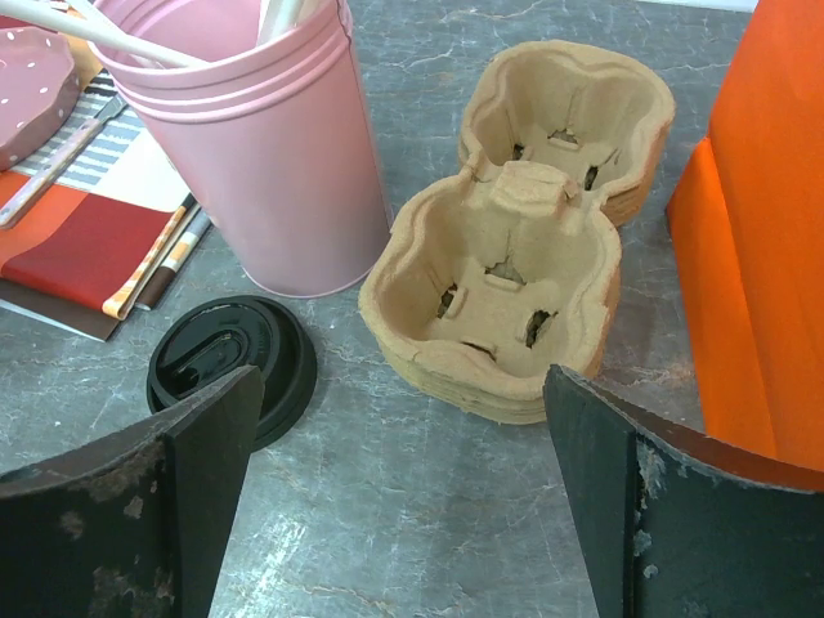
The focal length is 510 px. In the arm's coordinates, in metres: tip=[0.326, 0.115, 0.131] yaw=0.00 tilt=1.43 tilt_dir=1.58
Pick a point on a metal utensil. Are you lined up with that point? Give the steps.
Metal utensil: pixel (65, 155)
Where the gripper would land if lowered vertically: (430, 479)
Offset right in the image ≈ -0.279 m
Offset up in the image ≈ 0.255 m
Image right, in the arm's axes = (cos(yaw), sin(yaw)) = (cos(0.00), sin(0.00)) = (1.000, 0.000)
Image up, in the arm's axes = (-sin(yaw), cos(yaw)) = (0.000, 1.000)
Move = offset right × image right + offset up × image up = -0.279 × (1.000, 0.000) + 0.255 × (0.000, 1.000) = (-0.279, 0.255) m
New position = tip + move = (0.326, 0.115) + (-0.279, 0.255) = (0.047, 0.370) m
Distance to move = √((-0.279)² + 0.255²) = 0.378 m
Lined up (within 0.02 m)? 0.378 ≥ 0.02, so no
